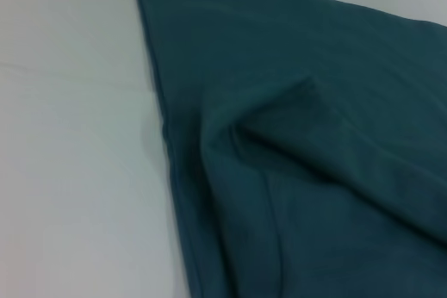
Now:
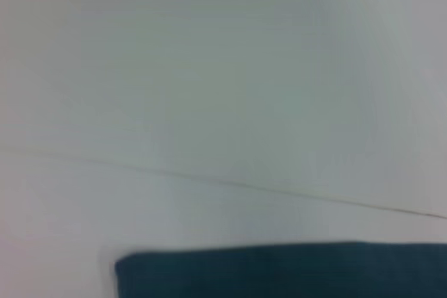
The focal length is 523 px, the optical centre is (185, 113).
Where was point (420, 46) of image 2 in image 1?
out of view
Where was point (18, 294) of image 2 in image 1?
[98, 199]
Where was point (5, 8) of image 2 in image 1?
out of view
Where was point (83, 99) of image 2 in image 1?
[137, 41]
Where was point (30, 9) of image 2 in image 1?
out of view
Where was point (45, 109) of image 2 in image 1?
[102, 49]
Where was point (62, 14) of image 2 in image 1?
out of view
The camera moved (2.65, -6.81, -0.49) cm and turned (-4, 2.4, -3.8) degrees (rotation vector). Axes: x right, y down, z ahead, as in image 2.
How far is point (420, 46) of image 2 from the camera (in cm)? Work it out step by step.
In image 1: out of view, so can't triangulate
Depth ≈ 65.6 cm
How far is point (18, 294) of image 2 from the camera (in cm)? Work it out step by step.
In image 1: (98, 199)
Lens distortion: small
Without the rotation = (98, 199) rotated by (4, -2.4, 3.8) degrees = (72, 156)
Shift in y = 156 - 294 = -138 px
Pixels from centre = 156 - 113 = 43 px
Depth = (focal length × move down - pixels from centre × move ahead) / shift = (523 × (-6.81) - 43 × (-0.49)) / (-138) = (-3561.63 - (-21.07)) / (-138) = -3540.56 / (-138) = 25.7 cm
